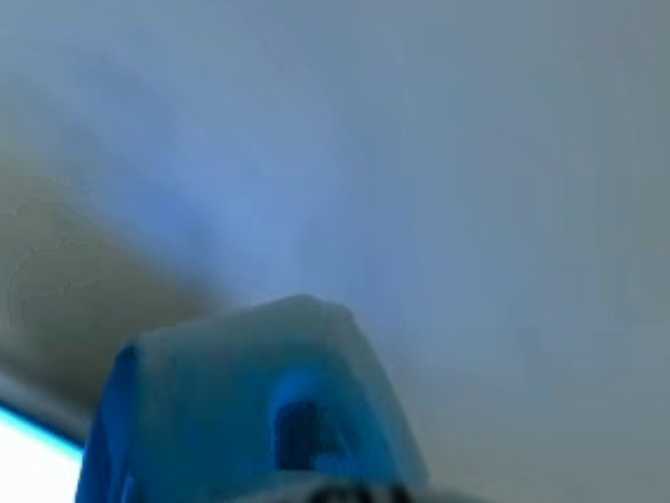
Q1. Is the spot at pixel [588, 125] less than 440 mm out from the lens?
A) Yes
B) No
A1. A)

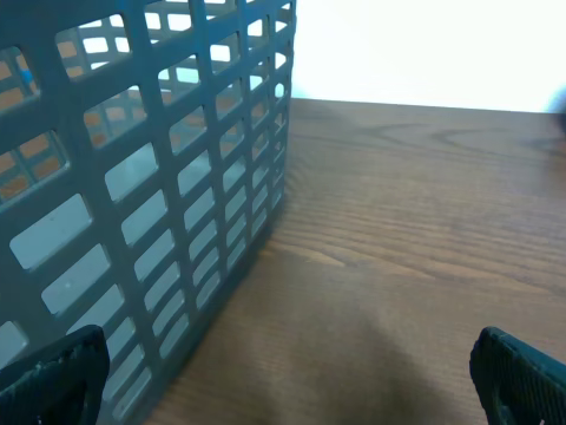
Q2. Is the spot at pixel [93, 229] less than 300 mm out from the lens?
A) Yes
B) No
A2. A)

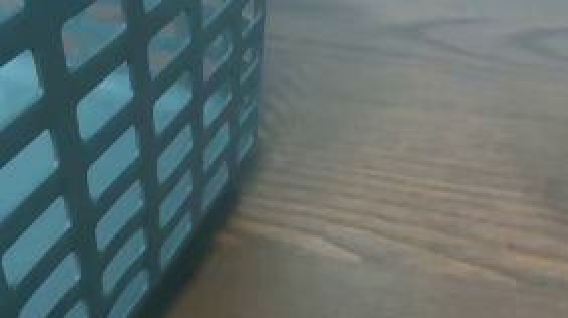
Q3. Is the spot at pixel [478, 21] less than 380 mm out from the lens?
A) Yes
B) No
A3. B)

